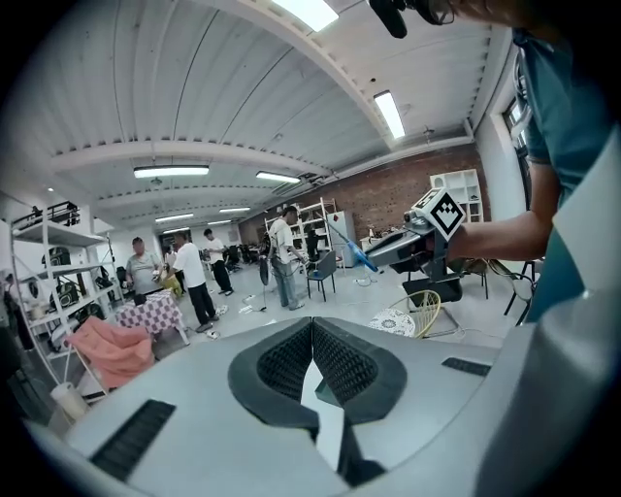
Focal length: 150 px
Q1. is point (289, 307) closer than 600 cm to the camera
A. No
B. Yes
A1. B

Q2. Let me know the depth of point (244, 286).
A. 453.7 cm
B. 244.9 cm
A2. A

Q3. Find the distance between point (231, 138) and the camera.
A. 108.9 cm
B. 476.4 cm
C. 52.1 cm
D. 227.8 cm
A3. D

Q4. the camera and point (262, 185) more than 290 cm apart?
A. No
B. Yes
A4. B

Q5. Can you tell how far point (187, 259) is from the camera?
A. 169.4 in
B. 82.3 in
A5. B

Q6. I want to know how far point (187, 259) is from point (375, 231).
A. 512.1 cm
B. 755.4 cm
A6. A

